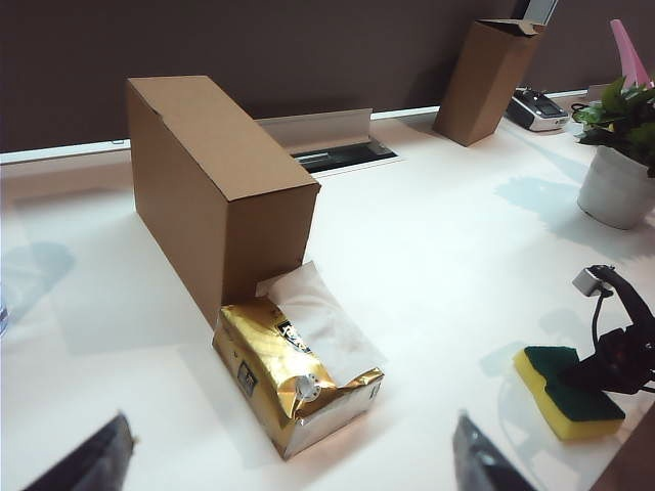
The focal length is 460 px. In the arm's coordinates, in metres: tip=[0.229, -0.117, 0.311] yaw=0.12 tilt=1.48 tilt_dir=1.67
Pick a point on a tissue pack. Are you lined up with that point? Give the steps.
Tissue pack: pixel (299, 403)
Spot straight below the gripper: below the picture
Error right in the picture: about 0.015 m
Error up in the picture: about 0.178 m
Picture right, in the arm's axes = (cos(yaw), sin(yaw)) = (cos(0.12), sin(0.12)) = (0.993, 0.120)
Picture up, in the arm's axes = (-sin(yaw), cos(yaw)) = (-0.120, 0.993)
Move = error right * picture right + error up * picture up = 0.015 * (0.993, 0.120) + 0.178 * (-0.120, 0.993) = (-0.006, 0.179) m
New position = tip + move = (0.229, -0.117) + (-0.006, 0.179) = (0.223, 0.062) m
Distance to move = sqrt((-0.006)^2 + 0.179^2) = 0.179 m
Lined up (within 0.02 m)? 0.179 >= 0.02, so no
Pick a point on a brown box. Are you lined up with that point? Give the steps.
Brown box: pixel (223, 198)
Spot straight below the gripper: below the picture
Error right in the picture: about -0.067 m
Error up in the picture: about 0.270 m
Picture right, in the arm's axes = (cos(yaw), sin(yaw)) = (cos(0.12), sin(0.12)) = (0.993, 0.120)
Picture up, in the arm's axes = (-sin(yaw), cos(yaw)) = (-0.120, 0.993)
Move = error right * picture right + error up * picture up = -0.067 * (0.993, 0.120) + 0.270 * (-0.120, 0.993) = (-0.099, 0.260) m
New position = tip + move = (0.229, -0.117) + (-0.099, 0.260) = (0.130, 0.143) m
Distance to move = sqrt((-0.099)^2 + 0.260^2) = 0.278 m
Lined up (within 0.02 m)? 0.278 >= 0.02, so no
